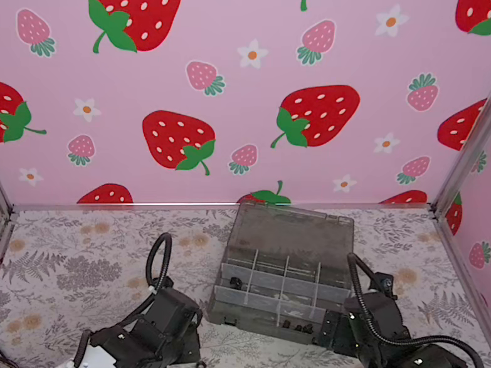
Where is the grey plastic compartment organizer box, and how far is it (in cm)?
(289, 257), 114.9 cm
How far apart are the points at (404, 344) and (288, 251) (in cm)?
52.6
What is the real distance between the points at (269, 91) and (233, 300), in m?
0.470
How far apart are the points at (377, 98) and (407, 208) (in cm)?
36.0
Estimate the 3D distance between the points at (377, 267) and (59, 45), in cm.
87.4
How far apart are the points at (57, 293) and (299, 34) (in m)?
0.768
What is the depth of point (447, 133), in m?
1.100
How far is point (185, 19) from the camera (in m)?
0.899
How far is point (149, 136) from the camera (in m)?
1.107
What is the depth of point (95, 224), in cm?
120.2
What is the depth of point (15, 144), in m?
1.101
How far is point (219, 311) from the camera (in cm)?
102.4
